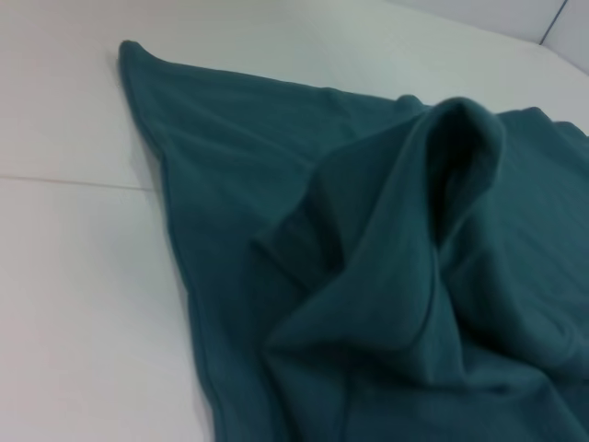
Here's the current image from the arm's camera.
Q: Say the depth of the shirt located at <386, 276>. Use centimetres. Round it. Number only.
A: 22
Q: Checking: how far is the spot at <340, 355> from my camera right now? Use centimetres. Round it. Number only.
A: 25
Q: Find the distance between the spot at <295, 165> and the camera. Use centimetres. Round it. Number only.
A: 39
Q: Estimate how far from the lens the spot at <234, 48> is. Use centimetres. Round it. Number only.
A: 54
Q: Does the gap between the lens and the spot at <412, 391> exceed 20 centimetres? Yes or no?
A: Yes
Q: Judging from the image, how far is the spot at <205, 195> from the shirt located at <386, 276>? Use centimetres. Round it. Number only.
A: 14
